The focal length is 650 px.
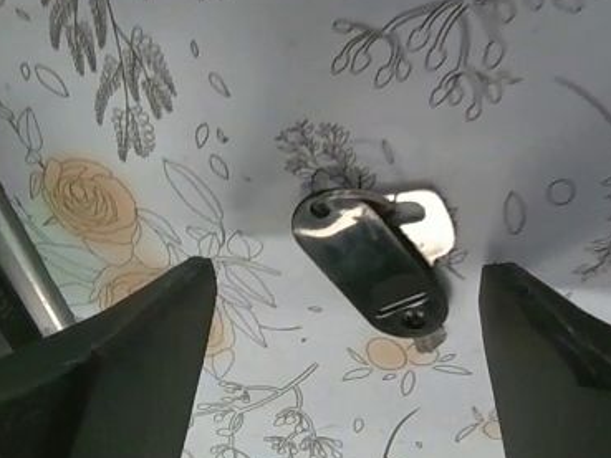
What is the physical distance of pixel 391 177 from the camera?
0.464 feet

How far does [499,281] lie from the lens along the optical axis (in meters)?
0.134

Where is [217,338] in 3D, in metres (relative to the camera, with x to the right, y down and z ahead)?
(-0.025, 0.031, 0.191)

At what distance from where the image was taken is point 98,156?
0.523ft

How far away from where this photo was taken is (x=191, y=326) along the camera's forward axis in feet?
0.435

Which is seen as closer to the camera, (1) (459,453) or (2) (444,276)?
(2) (444,276)

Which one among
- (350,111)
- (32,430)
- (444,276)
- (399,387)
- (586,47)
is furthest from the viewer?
(399,387)

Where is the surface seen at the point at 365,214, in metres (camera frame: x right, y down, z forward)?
(0.014, -0.003, 0.144)

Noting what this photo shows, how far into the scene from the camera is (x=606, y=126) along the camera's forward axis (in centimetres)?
12.1

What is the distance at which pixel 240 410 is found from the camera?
0.690 feet

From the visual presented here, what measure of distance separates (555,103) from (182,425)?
9.5cm

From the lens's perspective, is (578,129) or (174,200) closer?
(578,129)

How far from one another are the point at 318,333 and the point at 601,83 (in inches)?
3.90

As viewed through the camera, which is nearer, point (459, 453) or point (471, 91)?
point (471, 91)

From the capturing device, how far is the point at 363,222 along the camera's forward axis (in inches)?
5.73

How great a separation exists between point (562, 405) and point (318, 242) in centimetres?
7.2

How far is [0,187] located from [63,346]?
0.313 ft

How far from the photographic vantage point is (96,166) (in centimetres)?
16.2

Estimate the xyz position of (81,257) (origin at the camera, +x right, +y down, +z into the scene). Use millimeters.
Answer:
(-61, 8, 184)

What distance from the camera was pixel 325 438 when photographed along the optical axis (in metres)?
0.209

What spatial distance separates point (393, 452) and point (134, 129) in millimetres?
127

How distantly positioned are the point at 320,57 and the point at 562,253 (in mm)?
70

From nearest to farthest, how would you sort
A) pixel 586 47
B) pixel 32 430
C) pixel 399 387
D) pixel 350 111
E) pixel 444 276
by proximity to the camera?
pixel 32 430 → pixel 586 47 → pixel 350 111 → pixel 444 276 → pixel 399 387
